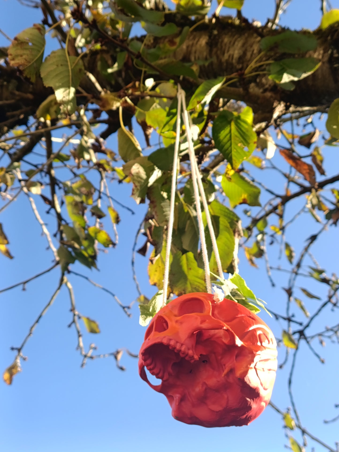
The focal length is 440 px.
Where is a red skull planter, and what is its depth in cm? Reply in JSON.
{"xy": [211, 360], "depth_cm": 33.5}
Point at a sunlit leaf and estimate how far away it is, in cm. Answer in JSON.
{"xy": [62, 77], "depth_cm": 54.0}
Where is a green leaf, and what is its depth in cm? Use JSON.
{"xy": [220, 235], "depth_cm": 50.2}
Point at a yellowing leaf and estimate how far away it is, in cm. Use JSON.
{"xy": [28, 50], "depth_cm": 52.0}
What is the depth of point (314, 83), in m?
0.60
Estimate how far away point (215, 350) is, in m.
0.33
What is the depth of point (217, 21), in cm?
68.5
